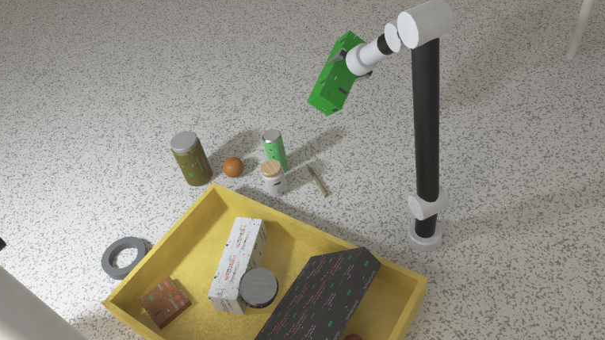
> how far is the jar at 191,158 from the can at 258,288 in real life
Measure in cm.
That's roughly 44.0 cm.
> Which is the far one, the box at 237,263 or the jar at 191,158?
My answer is the jar.
> The can at 258,288 or the surface at 78,168, which one's closer?
The can at 258,288.
> please estimate depth for the surface at 45,283
Measure in cm.
The depth is 117.9 cm.
> The surface at 151,274 — depth (cm)?
It's 112.4 cm away.
